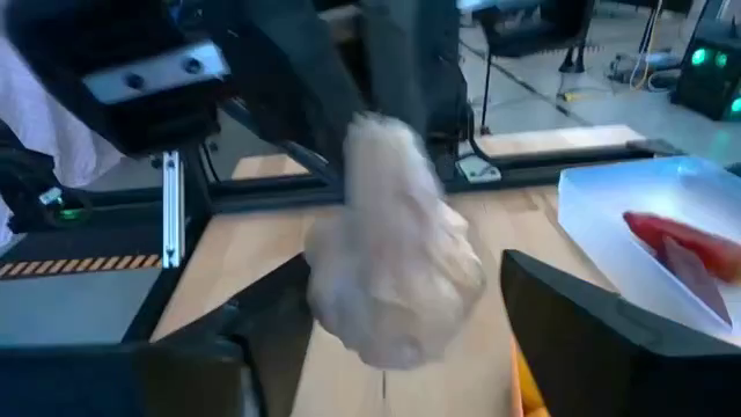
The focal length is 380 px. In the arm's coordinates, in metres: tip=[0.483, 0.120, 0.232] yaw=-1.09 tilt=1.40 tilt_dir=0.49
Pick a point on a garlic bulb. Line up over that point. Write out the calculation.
Garlic bulb: pixel (394, 261)
Going straight down, the gripper lands at: (407, 272)
Error right in the picture: about -0.004 m
Error up in the picture: about -0.015 m (as if seen from straight overhead; perspective puts the point's pixel above the landing spot)
Picture right, in the arm's axes = (cos(yaw), sin(yaw)) = (cos(-1.09), sin(-1.09)) = (0.462, -0.887)
Picture up, in the arm's axes = (-sin(yaw), cos(yaw)) = (0.887, 0.462)
Move = error right * picture right + error up * picture up = -0.004 * (0.462, -0.887) + (-0.015) * (0.887, 0.462) = (-0.015, -0.003) m
Goal = tip + move = (0.483, 0.120) + (-0.015, -0.003) = (0.468, 0.117) m
Distance to move = sqrt((-0.015)^2 + (-0.003)^2) = 0.015 m
Lined up already (within 0.02 m)? 0.015 < 0.02, so yes
